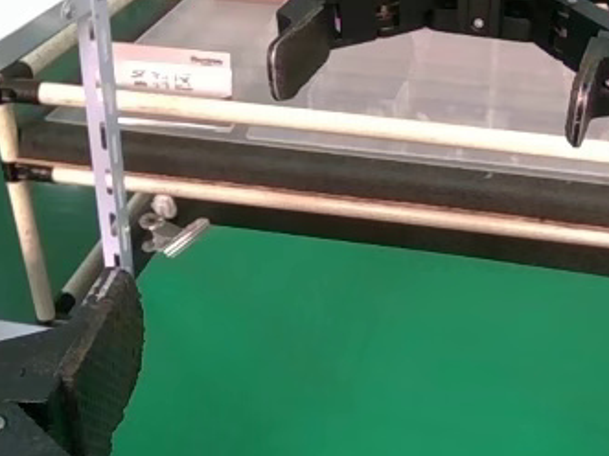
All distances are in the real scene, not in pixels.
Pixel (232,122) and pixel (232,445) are 0.491 m apart.
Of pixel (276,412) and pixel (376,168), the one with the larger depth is pixel (376,168).
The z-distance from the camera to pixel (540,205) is 0.949 m.
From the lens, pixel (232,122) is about 0.991 m away.
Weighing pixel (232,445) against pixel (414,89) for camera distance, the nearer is pixel (232,445).
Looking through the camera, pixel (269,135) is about 1.042 m away.
